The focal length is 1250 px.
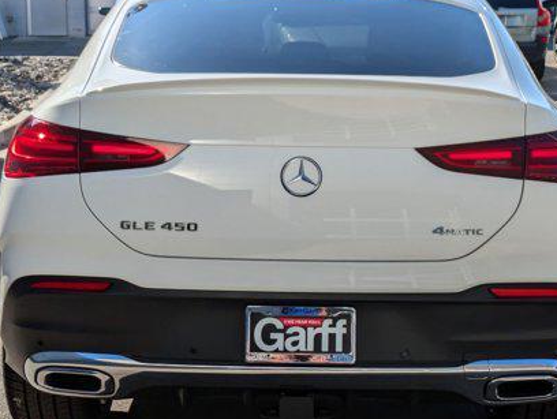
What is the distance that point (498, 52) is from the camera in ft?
13.8

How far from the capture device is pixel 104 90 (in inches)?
148

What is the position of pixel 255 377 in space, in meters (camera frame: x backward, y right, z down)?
(-3.70, -0.07, 0.50)

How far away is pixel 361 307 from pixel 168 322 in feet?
1.86

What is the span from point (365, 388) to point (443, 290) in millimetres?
376

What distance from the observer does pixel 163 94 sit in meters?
3.71

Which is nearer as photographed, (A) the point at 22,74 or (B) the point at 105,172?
(B) the point at 105,172

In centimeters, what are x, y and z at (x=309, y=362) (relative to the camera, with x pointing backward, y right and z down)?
(-367, 9, 45)

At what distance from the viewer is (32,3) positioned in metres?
32.1

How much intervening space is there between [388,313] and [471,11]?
55.5 inches

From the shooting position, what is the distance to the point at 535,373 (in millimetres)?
3739

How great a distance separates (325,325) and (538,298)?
64 centimetres

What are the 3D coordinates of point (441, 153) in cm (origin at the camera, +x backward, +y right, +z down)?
(-365, 48, -16)

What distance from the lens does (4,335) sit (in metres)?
3.84

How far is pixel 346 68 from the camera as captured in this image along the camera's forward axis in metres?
4.03

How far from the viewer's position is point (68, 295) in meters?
3.71

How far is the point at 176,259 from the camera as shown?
366cm

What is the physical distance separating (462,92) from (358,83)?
32 cm

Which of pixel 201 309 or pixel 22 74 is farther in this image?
pixel 22 74

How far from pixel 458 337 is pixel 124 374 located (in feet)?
3.26

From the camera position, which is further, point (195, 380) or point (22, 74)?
point (22, 74)
